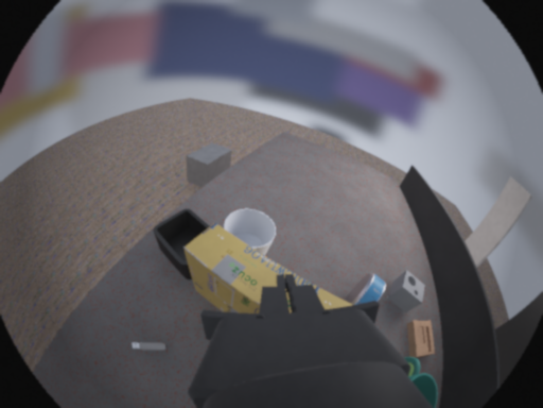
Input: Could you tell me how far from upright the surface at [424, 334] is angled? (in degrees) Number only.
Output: 89
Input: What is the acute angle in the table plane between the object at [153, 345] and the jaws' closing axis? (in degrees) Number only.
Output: 18
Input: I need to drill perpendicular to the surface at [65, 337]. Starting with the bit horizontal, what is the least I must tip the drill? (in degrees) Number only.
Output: 90
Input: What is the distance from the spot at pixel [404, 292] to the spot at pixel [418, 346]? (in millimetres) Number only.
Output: 127
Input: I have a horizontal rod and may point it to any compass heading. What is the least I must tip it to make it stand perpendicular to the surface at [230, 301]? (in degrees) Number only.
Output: 0
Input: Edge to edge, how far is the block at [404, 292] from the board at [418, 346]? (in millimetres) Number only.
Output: 27
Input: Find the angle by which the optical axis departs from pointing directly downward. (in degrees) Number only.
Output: 52
